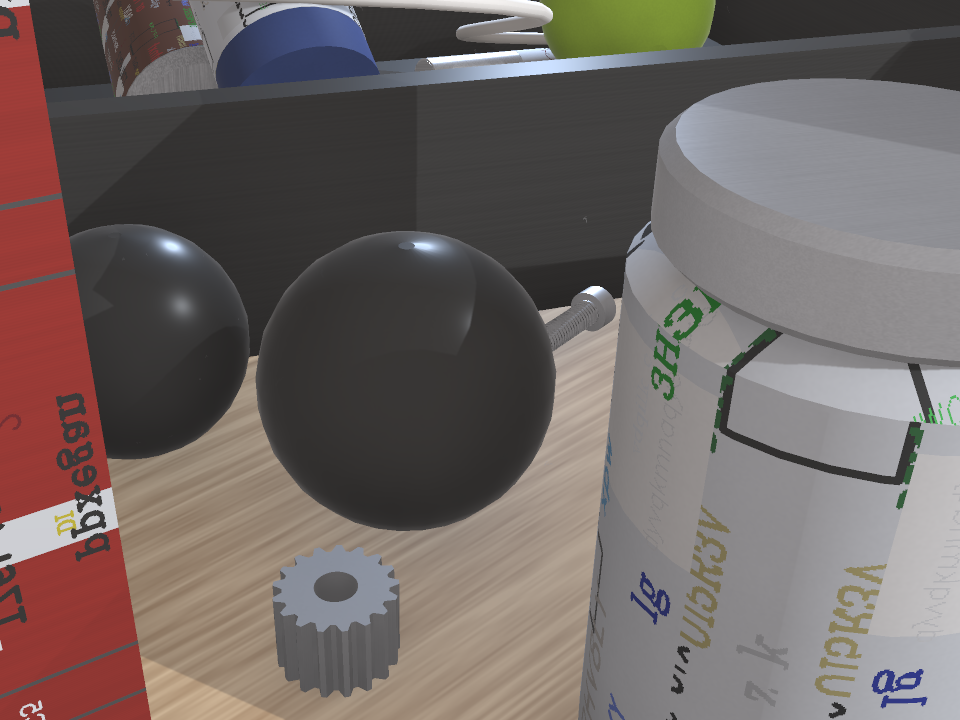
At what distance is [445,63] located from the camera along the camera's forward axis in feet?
1.586

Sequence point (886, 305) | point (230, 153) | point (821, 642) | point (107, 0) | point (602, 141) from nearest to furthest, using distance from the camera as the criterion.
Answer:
point (886, 305), point (821, 642), point (230, 153), point (602, 141), point (107, 0)

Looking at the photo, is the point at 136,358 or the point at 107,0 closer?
the point at 136,358

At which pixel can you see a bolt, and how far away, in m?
(582, 316), 0.339 m

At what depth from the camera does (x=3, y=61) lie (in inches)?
4.73

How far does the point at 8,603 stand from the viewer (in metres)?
0.151

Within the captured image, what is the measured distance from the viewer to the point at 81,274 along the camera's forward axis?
0.256 m

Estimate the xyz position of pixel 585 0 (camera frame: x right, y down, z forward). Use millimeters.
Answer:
(43, -147, 473)

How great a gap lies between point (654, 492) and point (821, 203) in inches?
1.87

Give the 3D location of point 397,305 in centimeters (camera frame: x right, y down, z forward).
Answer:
(-1.6, -1.1, 23.1)

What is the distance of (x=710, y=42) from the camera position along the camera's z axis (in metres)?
0.607

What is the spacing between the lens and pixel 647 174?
348mm

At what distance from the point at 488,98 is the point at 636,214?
65mm

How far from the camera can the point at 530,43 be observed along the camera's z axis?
1.832ft

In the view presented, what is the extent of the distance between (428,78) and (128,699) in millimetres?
194

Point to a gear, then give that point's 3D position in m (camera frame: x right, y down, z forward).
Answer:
[337, 630], at (-0.027, 0.051, 0.217)

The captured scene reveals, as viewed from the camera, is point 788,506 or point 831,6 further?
point 831,6

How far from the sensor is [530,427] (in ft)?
0.799

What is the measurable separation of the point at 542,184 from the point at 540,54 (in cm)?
19.4
